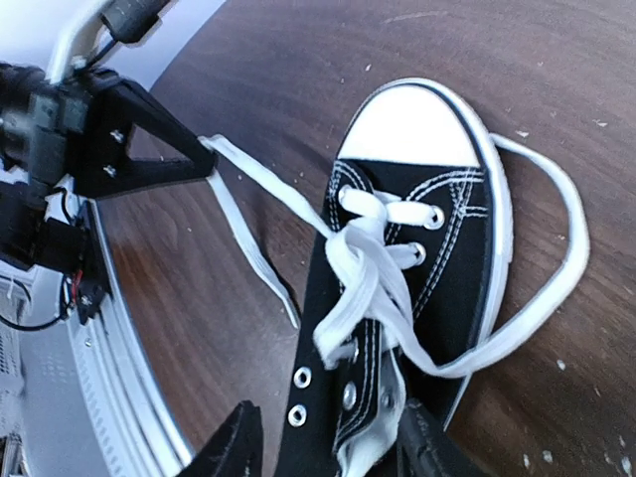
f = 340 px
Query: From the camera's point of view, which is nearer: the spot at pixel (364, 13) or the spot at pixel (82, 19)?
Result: The spot at pixel (82, 19).
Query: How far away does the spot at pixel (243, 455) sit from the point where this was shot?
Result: Roughly 7.4 cm.
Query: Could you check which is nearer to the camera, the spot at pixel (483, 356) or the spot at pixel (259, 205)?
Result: The spot at pixel (483, 356).
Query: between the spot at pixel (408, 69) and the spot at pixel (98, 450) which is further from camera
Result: The spot at pixel (98, 450).
